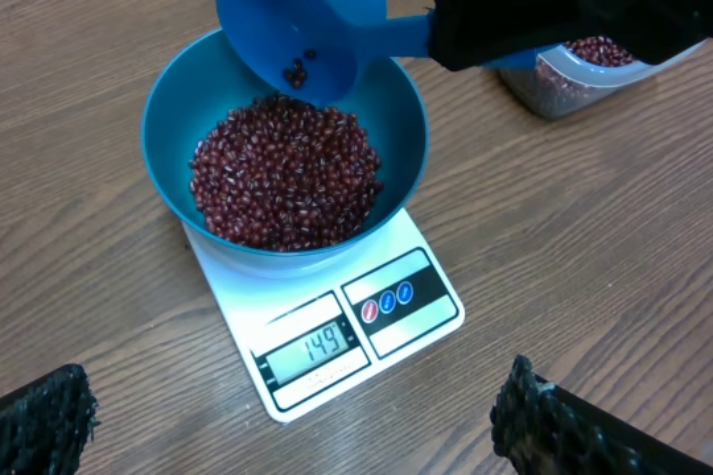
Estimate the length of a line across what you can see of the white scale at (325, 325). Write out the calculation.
Physical size ≈ 15.2 cm
Edge pixels: (228, 328), (421, 236)
Size in pixels = √((421 − 228)² + (328 − 236)²) = 214 px
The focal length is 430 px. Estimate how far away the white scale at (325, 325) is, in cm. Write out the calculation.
Distance from the camera = focal length × physical size / size in pixels = 430 × 15.2 / 214 = 30.5 cm
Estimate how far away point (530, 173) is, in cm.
36.4
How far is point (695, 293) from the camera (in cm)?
32.9
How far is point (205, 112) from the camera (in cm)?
30.1
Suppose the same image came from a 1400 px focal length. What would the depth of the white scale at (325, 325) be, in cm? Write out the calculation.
Distance from the camera = focal length × physical size / size in pixels = 1400 × 15.2 / 214 = 99.4 cm
